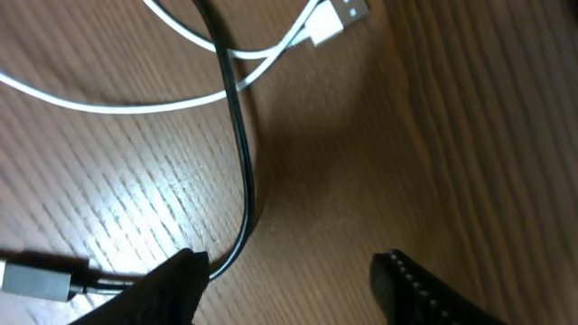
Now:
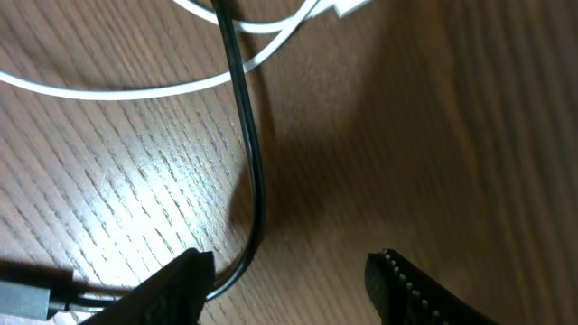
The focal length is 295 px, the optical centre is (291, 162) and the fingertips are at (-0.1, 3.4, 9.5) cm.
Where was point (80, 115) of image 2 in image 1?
[99, 126]
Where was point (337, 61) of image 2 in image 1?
[313, 81]
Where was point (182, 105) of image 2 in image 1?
[185, 117]
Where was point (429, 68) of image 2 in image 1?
[389, 86]
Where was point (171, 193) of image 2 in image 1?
[175, 191]
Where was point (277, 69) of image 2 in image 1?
[264, 88]
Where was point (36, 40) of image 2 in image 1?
[65, 64]
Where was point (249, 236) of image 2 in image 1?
[241, 228]
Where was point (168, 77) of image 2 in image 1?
[174, 94]
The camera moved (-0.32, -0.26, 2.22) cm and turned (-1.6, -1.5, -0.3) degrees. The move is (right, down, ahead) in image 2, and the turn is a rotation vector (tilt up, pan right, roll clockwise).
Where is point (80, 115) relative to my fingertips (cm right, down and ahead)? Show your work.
Match in image 1: (99, 126)
Lens distortion: small
Corrected for the turn = (99, 126) rotated by (1.6, 1.5, 0.3) degrees = (109, 117)
Parallax in x = 109 - 80 = 29 px
Pixels from centre = 109 - 291 = -182 px
Depth = (focal length * move right - pixels from centre * move ahead) / parallax = (295 * (-0.32) - (-182) * 2.22) / 29 = (-94.4 - (-404.04)) / 29 = 309.64 / 29 = 10.7 cm
Right of the camera ~ -7.8 cm
Down from the camera ~ -1.8 cm
From the fingertips = (right, down, depth) - fingertips = (-7.8, -1.8, 10.7) - (-0.1, 3.4, 9.5) = (-7.7, -5.2, 1.2) cm
If I closed now, would that point be between the fingertips? no
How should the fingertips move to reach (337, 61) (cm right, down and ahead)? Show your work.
Match in image 1: (313, 81)
Lens distortion: small
Corrected for the turn = (313, 81) rotated by (1.6, 1.5, 0.3) degrees = (321, 72)
Parallax in x = 321 - 337 = -16 px
Pixels from centre = 321 - 291 = 30 px
Depth = (focal length * move right - pixels from centre * move ahead) / parallax = (295 * (-0.32) - 30 * 2.22) / (-16) = (-94.4 - 66.6) / (-16) = -161 / (-16) = 10.1 cm
Right of the camera = (x - centre x) * depth / focal length = (337 - 291) * 10.1 / 295 = 1.6 cm
Down from the camera = (y - centre y) * depth / focal length = (61 - 162) * 10.1 / 295 = -3.5 cm
From the fingertips = (right, down, depth) - fingertips = (1.6, -3.5, 10.1) - (-0.1, 3.4, 9.5) = (1.7, -6.9, 0.6) cm
If I closed now, would that point be between the fingertips? no
